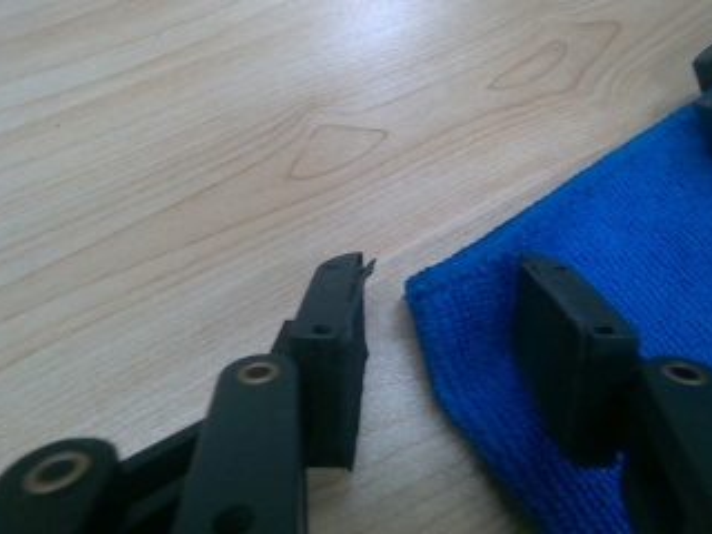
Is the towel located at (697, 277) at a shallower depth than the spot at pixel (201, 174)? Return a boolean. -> True
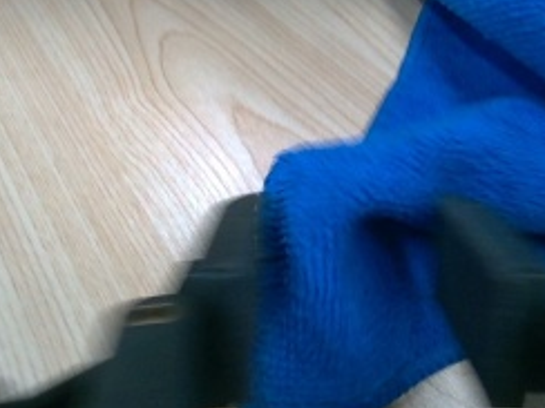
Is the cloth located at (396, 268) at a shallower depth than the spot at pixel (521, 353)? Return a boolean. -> False
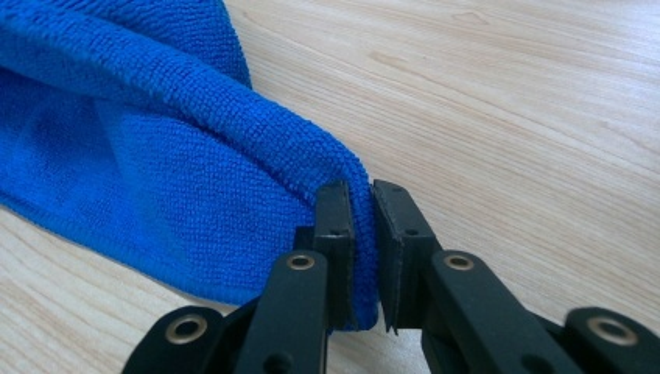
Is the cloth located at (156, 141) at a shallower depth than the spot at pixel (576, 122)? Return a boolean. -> True
